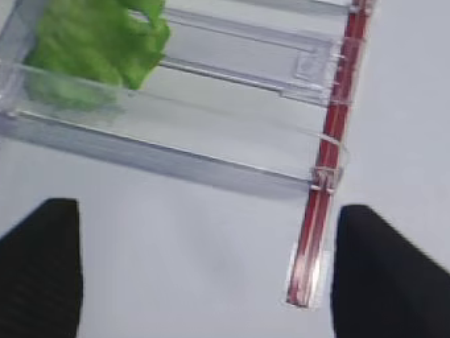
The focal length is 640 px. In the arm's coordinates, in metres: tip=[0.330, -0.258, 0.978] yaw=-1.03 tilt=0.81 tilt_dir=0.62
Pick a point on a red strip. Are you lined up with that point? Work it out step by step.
Red strip: pixel (346, 71)
Where the gripper would land if it went straight down: (241, 326)
Error right in the picture ≈ 0.057 m
Error up in the picture ≈ 0.127 m
Picture right, in the arm's axes = (cos(yaw), sin(yaw)) = (cos(-1.03), sin(-1.03)) = (0.515, -0.857)
Picture up, in the arm's axes = (-sin(yaw), cos(yaw)) = (0.857, 0.515)
Move = error right × picture right + error up × picture up = 0.057 × (0.515, -0.857) + 0.127 × (0.857, 0.515) = (0.138, 0.017) m
New position = tip + move = (0.330, -0.258) + (0.138, 0.017) = (0.468, -0.241) m
Length of the move = √(0.138² + 0.017²) = 0.139 m
Lined up (within 0.02 m)? 0.139 ≥ 0.02, so no
